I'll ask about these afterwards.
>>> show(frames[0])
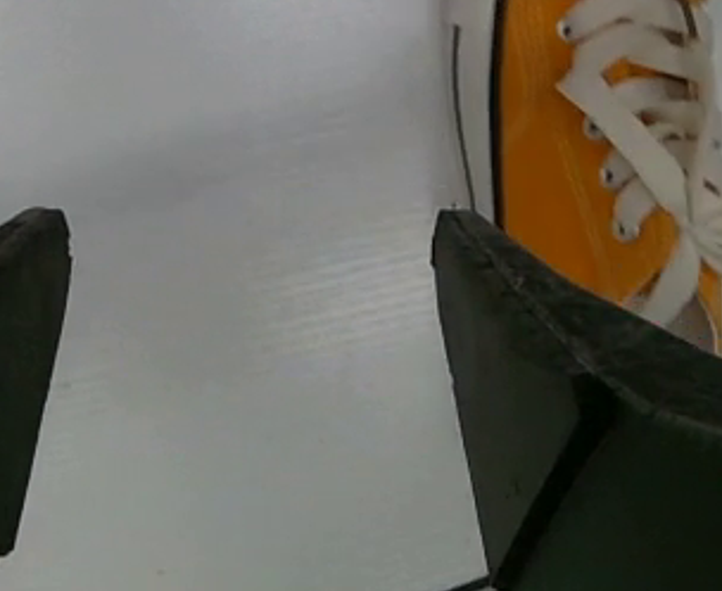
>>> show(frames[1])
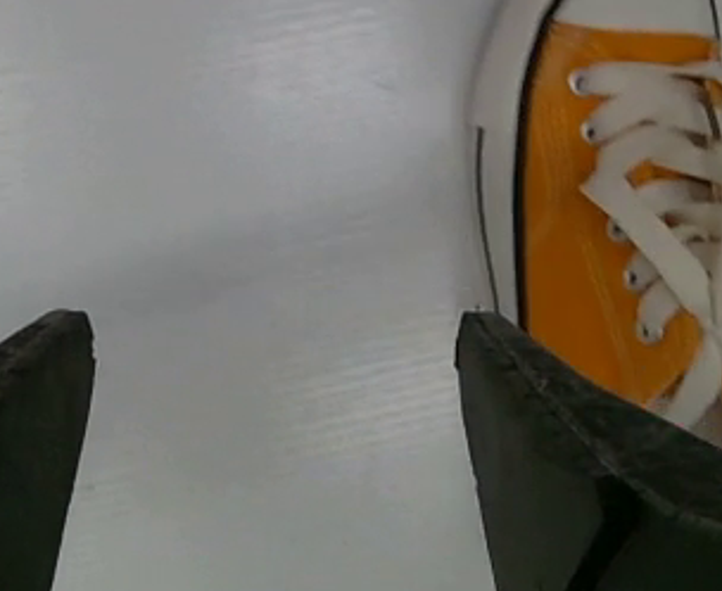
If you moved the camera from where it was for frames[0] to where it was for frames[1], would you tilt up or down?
Up
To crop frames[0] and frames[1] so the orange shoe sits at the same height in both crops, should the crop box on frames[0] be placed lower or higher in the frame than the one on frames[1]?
Higher
